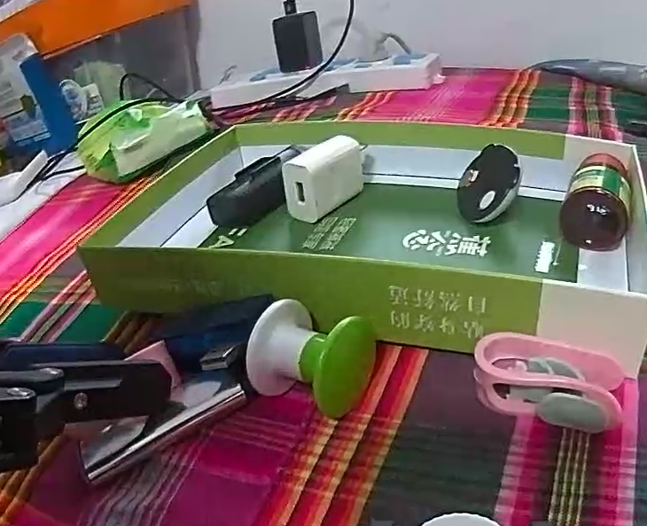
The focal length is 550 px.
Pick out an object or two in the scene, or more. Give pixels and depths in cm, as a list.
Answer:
- box [327, 303]: 19.7 cm

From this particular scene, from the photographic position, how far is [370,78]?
1.792 feet

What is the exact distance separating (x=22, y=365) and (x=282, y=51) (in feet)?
1.615

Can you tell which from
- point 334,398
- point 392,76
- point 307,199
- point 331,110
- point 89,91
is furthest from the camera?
point 89,91

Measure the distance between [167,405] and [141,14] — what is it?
24.28 inches

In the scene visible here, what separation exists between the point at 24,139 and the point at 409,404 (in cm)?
74.0

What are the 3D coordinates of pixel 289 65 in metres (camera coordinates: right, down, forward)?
(-0.048, -0.226, 0.596)

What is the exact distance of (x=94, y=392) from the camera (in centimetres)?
15.7

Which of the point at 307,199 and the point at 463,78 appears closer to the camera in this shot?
the point at 307,199

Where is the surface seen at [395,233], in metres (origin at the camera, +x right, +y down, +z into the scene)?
(0.034, -0.014, 0.262)

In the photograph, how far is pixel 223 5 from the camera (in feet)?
2.381

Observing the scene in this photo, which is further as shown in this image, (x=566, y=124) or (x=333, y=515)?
(x=566, y=124)

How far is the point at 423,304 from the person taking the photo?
7.12 inches

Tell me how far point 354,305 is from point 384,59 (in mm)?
453

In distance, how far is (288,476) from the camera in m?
0.159

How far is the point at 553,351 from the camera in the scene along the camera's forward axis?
161mm

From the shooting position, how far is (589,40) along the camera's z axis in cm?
53.6

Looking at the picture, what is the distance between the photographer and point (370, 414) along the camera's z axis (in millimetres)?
174
